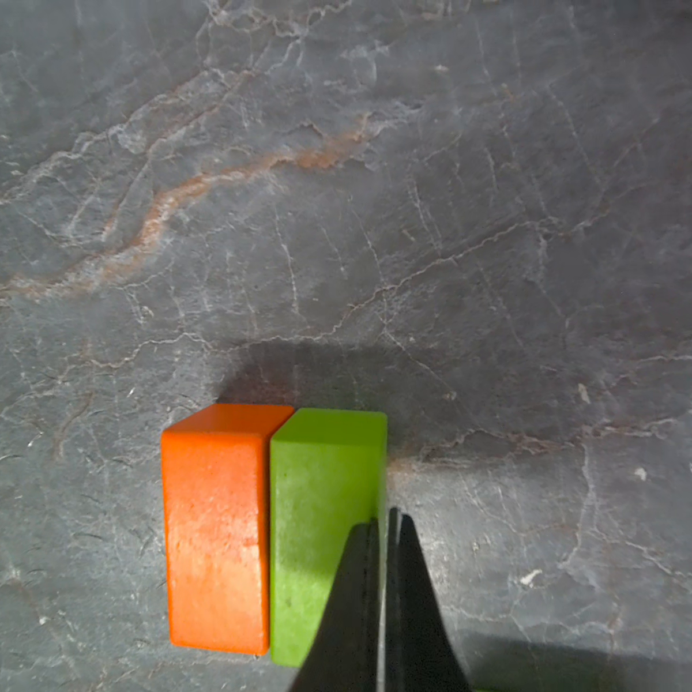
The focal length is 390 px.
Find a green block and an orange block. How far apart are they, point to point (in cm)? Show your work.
Green block: at (327, 455), depth ≈ 10.6 cm
Orange block: at (215, 445), depth ≈ 10.9 cm
Gap in the image plane ≈ 3.2 cm
Depth gap = 10.9 - 10.6 = 0.3 cm
Distance = √(gap in the image plane² + depth gap²) = √(3.2² + 0.3²) = 3.2 cm
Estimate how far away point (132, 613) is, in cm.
14.9
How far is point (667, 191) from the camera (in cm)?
12.0
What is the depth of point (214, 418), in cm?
12.2
